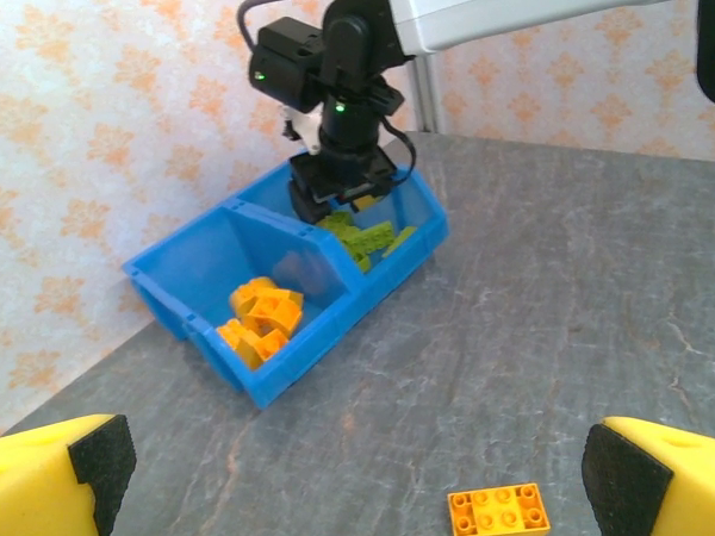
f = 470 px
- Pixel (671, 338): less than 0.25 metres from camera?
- No
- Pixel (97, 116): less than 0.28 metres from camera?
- No
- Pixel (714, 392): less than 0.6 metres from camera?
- Yes
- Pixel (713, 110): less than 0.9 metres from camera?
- Yes
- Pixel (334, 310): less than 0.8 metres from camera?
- Yes
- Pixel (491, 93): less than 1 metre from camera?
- Yes
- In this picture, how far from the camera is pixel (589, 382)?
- 0.409 metres
